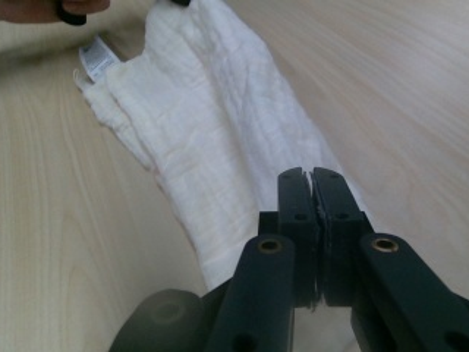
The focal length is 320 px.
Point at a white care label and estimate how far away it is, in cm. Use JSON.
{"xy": [97, 56], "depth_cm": 30.8}
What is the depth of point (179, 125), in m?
0.229
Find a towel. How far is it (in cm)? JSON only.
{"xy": [197, 104], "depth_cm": 23.6}
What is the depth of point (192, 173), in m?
0.201
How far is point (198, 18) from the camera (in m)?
0.250
